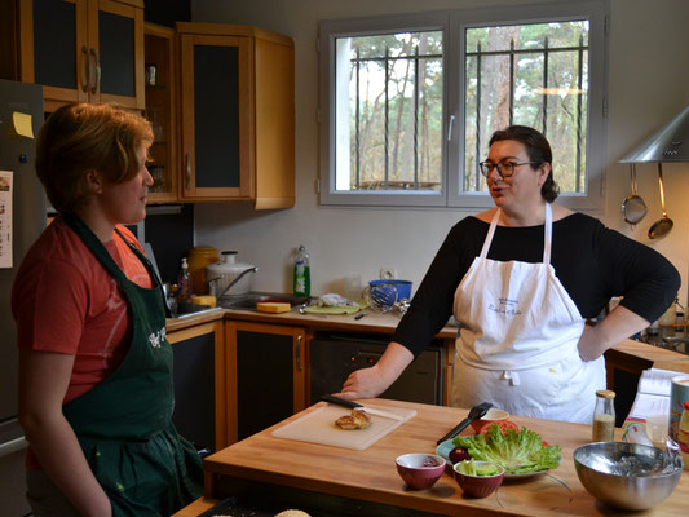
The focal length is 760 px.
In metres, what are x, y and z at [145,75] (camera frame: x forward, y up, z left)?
(3.84, 0.92, 1.00)

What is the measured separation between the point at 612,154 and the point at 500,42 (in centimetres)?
80

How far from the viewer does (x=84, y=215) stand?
155 centimetres

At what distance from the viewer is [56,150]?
1.48 meters

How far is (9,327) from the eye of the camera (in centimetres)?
260

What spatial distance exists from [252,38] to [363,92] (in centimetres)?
66

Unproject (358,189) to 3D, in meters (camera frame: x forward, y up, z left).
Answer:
(4.20, 0.38, -0.08)

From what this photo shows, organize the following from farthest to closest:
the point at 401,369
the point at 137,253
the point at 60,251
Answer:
1. the point at 401,369
2. the point at 137,253
3. the point at 60,251

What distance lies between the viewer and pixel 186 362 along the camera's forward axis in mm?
3549

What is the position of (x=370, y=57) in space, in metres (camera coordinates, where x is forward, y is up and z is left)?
(4.12, 1.09, -0.14)

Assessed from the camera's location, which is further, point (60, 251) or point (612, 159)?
point (612, 159)

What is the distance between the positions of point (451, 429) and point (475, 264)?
0.70 m

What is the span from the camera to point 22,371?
1.41m

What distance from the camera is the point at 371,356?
3450 millimetres

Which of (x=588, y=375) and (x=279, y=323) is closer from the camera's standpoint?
(x=588, y=375)

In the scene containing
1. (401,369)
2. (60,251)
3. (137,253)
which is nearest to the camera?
(60,251)

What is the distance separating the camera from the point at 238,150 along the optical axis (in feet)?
13.0

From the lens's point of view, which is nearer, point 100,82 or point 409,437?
point 409,437

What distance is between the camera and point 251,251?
440 centimetres

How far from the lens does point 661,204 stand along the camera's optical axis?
351cm

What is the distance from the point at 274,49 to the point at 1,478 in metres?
2.48

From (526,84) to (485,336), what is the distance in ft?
6.27

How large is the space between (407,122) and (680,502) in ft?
9.53
